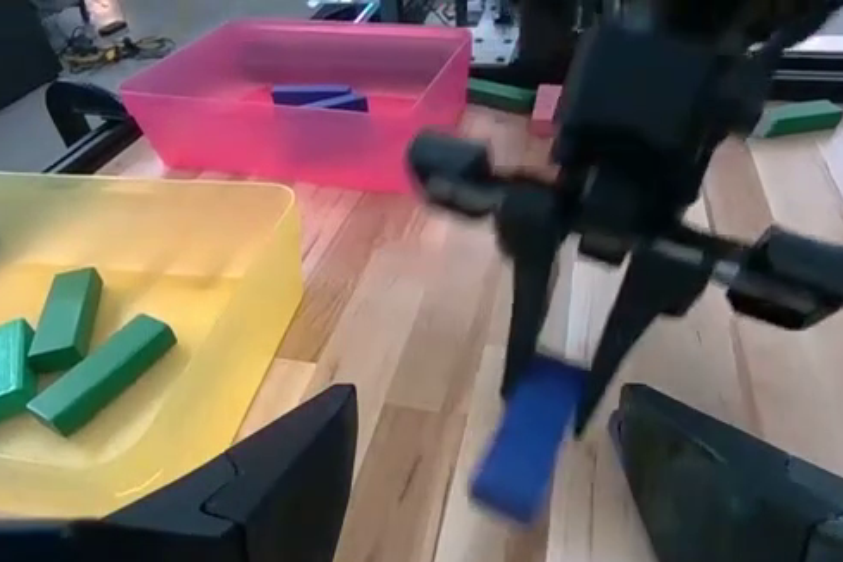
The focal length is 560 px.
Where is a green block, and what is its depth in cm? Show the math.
Location: (88, 387)
Opposite edges: (89, 355), (119, 393)
Size in the image = √((119 − 89)² + (393 − 355)²) = 48 px
True size ≈ 2.6 cm
Distance from the camera = focal length × true size / size in the image = 560 × 2.6 / 48 = 30.3 cm
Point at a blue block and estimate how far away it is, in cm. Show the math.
Location: (511, 485)
Opposite edges: (500, 423), (557, 448)
Size in the image = √((557 − 500)² + (448 − 423)²) = 62 px
True size ≈ 2.3 cm
Distance from the camera = focal length × true size / size in the image = 560 × 2.3 / 62 = 20.8 cm
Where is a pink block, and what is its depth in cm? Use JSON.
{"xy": [540, 126], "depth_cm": 48.2}
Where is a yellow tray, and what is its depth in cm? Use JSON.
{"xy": [188, 243], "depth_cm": 36.7}
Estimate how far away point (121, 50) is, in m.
3.19
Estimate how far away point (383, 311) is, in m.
0.34
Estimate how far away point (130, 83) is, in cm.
44.4
